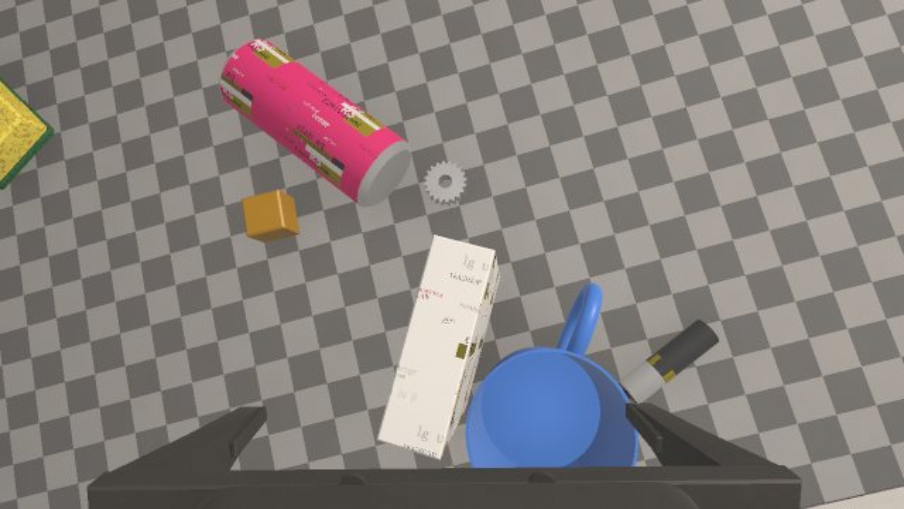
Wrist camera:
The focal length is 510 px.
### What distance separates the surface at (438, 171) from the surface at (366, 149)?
5.8 centimetres

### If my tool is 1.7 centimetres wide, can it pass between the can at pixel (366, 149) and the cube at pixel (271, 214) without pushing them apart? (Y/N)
Y

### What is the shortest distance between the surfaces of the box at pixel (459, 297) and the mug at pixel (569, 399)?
0.5 centimetres

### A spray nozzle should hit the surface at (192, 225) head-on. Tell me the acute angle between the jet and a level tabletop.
90°

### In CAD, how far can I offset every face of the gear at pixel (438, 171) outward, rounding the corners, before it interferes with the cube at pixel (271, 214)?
9.7 centimetres

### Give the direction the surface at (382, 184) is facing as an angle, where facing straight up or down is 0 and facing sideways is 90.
90°

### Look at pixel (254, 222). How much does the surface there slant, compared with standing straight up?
90°

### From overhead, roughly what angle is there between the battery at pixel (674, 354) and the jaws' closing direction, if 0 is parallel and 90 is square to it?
37°

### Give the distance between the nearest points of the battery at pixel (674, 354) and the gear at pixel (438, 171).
16.0 centimetres

